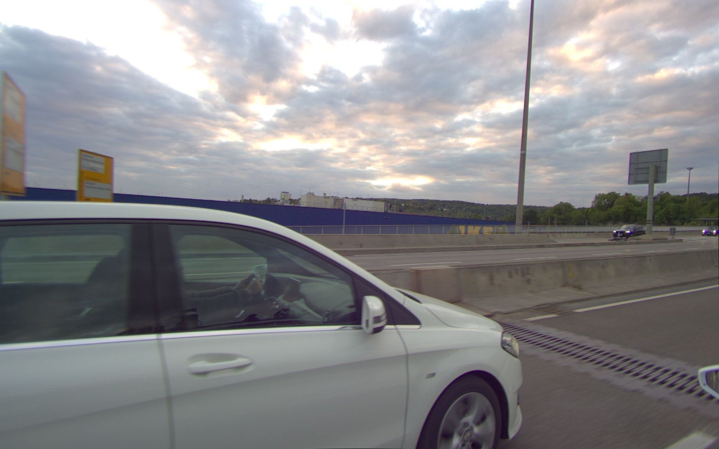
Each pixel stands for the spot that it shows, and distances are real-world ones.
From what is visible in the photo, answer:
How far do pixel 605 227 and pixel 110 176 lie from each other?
61.6m

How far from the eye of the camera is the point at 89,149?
2249 cm

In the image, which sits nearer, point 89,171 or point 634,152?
point 89,171

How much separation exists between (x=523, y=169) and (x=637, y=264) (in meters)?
38.7

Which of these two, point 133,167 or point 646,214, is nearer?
point 133,167

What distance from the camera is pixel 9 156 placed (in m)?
11.7

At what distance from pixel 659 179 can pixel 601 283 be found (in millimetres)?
33355

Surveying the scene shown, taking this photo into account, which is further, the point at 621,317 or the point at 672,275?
the point at 672,275

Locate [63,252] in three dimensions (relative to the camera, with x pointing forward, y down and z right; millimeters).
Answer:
(1520, 100, -1231)

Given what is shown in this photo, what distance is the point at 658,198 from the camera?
112 feet

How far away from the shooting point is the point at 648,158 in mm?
34969

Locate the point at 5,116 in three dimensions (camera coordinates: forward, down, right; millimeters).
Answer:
(11094, -3212, -10751)

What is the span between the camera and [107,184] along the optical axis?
24141 millimetres

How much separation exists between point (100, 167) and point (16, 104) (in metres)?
12.5

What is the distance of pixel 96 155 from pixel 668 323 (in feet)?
92.4

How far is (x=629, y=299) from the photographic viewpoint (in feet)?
26.4

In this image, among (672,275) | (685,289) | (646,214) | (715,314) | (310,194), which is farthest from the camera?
(310,194)

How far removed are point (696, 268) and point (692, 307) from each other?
7658 mm

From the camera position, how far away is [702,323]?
6102 millimetres

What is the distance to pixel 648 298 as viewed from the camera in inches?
319

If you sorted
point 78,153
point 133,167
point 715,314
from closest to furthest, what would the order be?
point 715,314 → point 78,153 → point 133,167

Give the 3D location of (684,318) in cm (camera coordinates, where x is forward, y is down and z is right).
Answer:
(631, 151, 552)

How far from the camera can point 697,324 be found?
5913 mm
